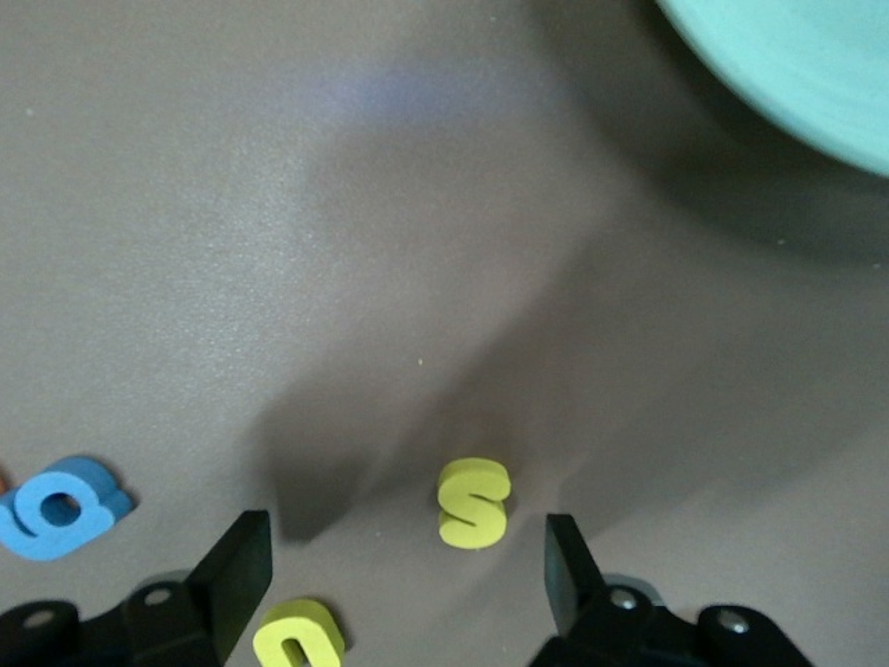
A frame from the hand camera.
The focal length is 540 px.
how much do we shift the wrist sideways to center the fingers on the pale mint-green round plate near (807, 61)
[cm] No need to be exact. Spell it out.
right by nine centimetres

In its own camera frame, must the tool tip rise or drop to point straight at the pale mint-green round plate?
up

